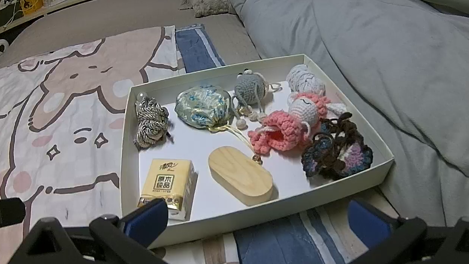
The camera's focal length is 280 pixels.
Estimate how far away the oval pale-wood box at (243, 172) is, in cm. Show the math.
True size ~ 4.9 cm
Edge pixels: (228, 191), (254, 160)
Size in the image = sqrt((254 - 228)**2 + (191 - 160)**2) = 40 px
Distance = focal length * true size / size in the image = 280 * 4.9 / 40 = 34.3 cm
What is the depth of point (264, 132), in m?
0.378
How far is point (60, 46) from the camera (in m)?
0.678
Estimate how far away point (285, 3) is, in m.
0.604
